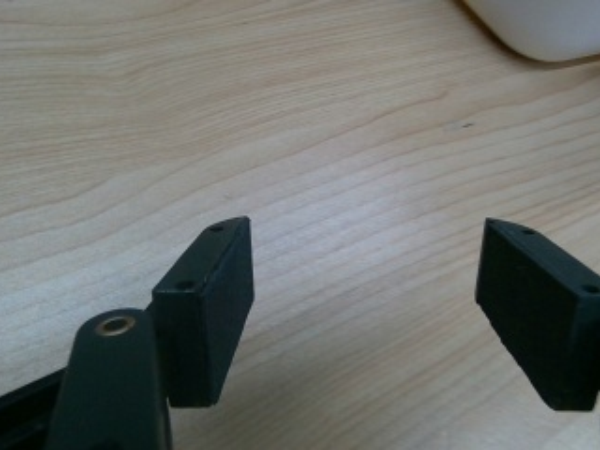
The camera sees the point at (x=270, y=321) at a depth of 13.0 centimeters.
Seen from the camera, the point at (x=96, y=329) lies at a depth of 6.9 centimeters.
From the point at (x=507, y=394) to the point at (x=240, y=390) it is 8.6 centimeters.
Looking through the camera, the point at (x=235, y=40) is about 19.0 centimeters away.
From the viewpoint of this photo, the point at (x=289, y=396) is 12.0 centimeters away.
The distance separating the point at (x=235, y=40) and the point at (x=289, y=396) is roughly 15.5 centimeters.
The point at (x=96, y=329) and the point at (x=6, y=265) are 7.9 centimeters apart.
